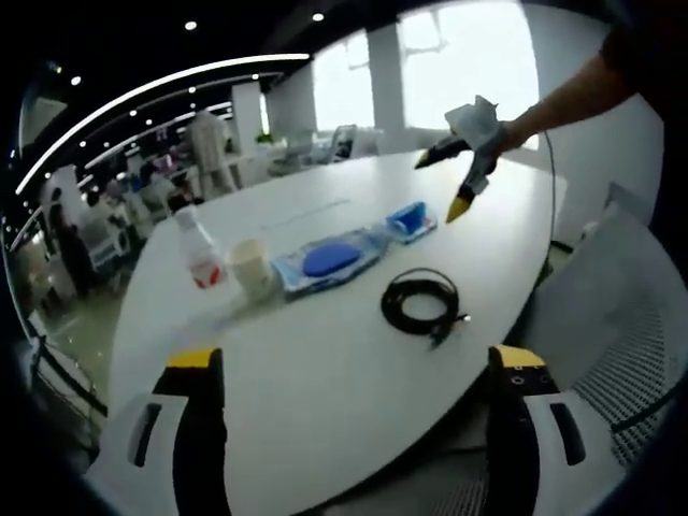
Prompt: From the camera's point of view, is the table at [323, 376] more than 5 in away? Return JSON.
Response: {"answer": true}

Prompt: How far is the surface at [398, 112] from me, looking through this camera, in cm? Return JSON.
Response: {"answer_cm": 260.9}

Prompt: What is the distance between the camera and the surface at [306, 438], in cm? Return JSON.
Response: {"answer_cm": 16.6}

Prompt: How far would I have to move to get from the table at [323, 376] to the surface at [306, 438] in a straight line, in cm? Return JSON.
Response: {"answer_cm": 7.7}

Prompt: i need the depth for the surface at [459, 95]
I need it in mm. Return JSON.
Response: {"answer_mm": 1861}

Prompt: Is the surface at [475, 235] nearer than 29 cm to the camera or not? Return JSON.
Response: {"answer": false}

